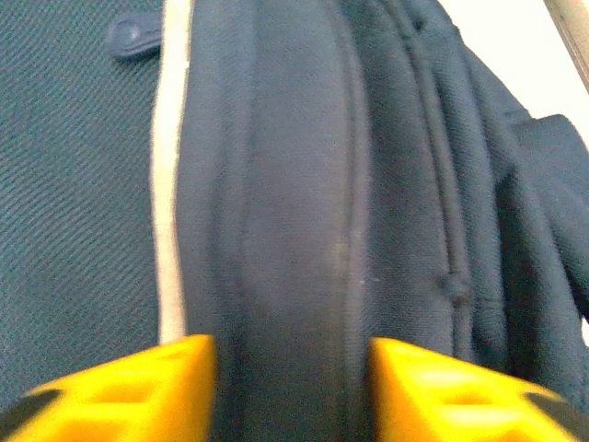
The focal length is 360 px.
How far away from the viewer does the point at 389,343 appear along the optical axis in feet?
0.289

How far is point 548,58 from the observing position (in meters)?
0.158

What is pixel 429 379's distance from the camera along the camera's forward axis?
0.070m

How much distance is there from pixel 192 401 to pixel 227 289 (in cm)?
2.6

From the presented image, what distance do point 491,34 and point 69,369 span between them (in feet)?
0.706

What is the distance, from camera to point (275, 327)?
9.1 cm

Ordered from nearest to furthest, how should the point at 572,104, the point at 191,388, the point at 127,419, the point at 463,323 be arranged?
the point at 127,419, the point at 191,388, the point at 463,323, the point at 572,104

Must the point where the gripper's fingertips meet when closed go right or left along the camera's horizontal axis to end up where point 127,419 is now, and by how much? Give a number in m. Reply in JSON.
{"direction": "left", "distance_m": 0.027}

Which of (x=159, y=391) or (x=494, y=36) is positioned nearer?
(x=159, y=391)

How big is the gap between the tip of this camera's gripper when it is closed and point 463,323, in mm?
51

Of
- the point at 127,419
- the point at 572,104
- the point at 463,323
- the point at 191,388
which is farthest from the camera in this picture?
the point at 572,104

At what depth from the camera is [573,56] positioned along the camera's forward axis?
156mm

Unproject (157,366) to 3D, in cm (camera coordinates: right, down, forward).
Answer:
(-2.7, 2.9, 7.4)

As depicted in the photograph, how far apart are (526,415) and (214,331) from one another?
6.6cm

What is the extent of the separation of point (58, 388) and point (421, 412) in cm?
6.6

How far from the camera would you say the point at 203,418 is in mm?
90

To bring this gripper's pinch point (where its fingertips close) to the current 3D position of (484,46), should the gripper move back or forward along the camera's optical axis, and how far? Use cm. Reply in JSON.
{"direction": "forward", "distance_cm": 7.1}

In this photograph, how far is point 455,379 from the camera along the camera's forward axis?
72 millimetres

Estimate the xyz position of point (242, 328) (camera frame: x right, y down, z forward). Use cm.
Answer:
(-1.2, 2.6, 9.2)

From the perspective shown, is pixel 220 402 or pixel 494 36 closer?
pixel 220 402

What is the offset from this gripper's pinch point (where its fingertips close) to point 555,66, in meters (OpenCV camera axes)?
(0.117, -0.103, 0.064)

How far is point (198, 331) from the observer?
91mm

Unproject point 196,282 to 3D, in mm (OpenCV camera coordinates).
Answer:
(-23, 15, 92)

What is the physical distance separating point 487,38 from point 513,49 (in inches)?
0.50

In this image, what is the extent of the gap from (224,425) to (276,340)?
0.082ft

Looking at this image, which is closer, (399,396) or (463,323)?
(399,396)

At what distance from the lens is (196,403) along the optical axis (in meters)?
0.081
